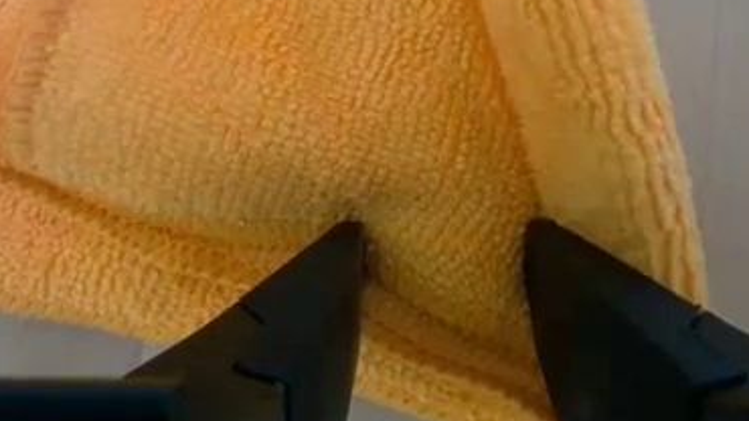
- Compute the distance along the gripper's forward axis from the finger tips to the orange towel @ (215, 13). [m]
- 0.014 m.
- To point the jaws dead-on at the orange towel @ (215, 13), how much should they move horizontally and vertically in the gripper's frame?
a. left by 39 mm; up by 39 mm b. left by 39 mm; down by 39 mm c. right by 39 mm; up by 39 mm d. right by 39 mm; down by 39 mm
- a
